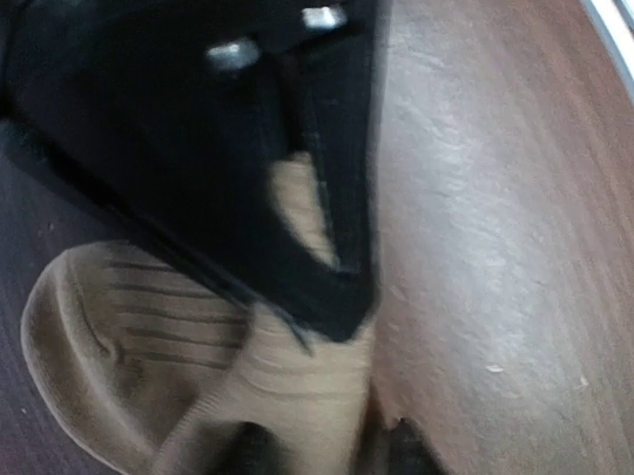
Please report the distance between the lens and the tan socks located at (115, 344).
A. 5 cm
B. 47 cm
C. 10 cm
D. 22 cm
C
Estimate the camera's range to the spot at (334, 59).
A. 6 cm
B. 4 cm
A
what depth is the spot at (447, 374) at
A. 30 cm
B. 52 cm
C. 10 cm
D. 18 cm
C
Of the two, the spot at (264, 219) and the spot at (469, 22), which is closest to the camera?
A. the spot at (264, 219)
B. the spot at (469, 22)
A
